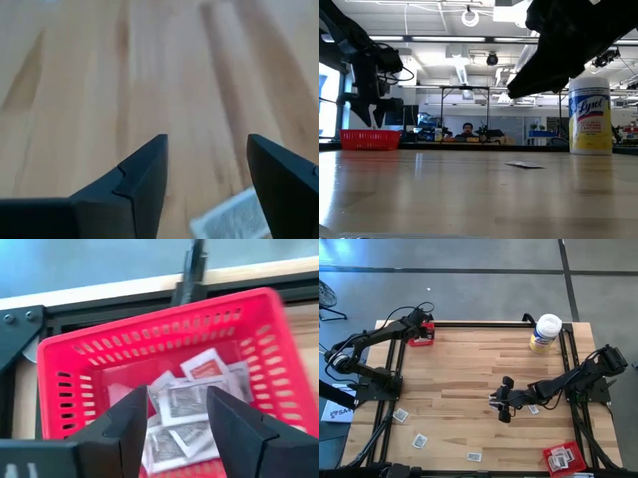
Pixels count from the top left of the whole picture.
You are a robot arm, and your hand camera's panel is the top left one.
1. How far away from the viewer does the loose packet located at (233,220) sit, in centimeters? Number only.
17.7
2. Quick one: in the hand's frame, is the loose packet located at (233,220) up or down from the tool line, and how far, in centimeters?
down by 8.6
3. Need to know: does aligning with the loose packet located at (233,220) require a leftward move of the jaws? Yes or no?
No.
